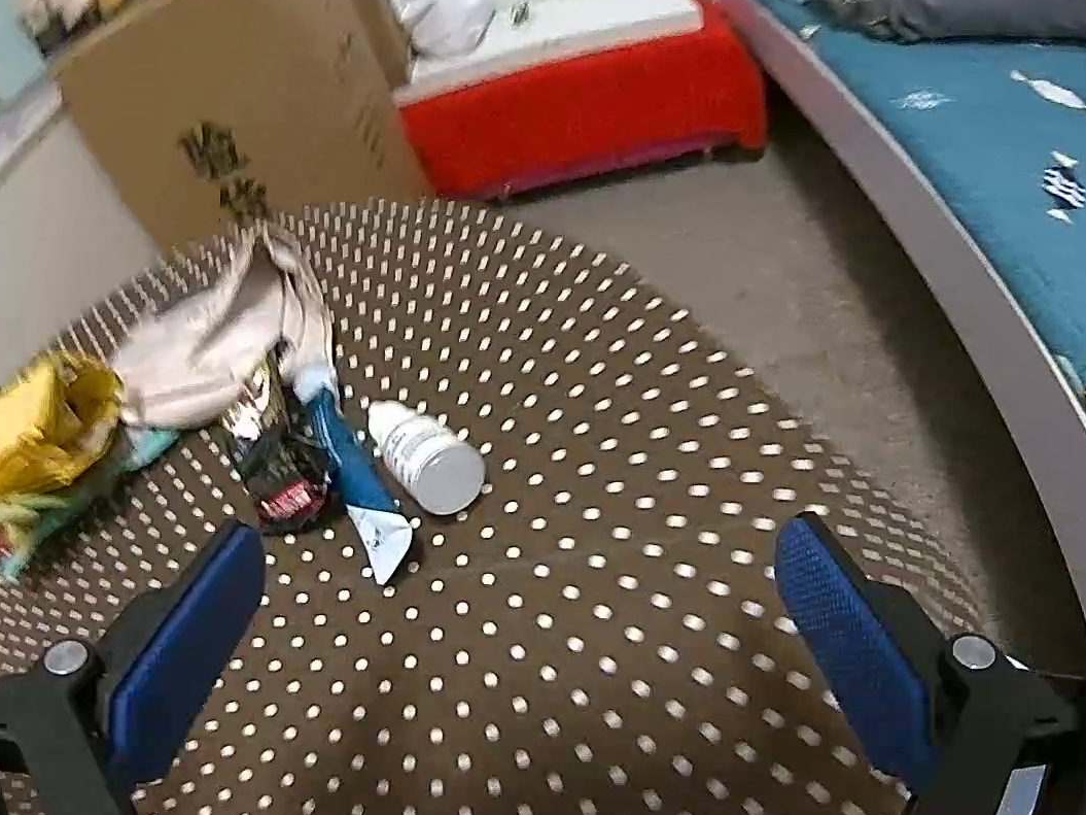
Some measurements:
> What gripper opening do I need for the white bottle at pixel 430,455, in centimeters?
2.4 centimeters
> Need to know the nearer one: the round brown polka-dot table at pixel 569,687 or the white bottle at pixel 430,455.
the round brown polka-dot table
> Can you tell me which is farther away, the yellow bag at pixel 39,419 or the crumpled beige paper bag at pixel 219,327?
the crumpled beige paper bag
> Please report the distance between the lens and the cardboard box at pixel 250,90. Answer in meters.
0.867 meters
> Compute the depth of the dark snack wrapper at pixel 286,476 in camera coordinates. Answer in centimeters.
21.9 centimeters
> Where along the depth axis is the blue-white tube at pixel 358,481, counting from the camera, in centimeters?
21.0 centimeters
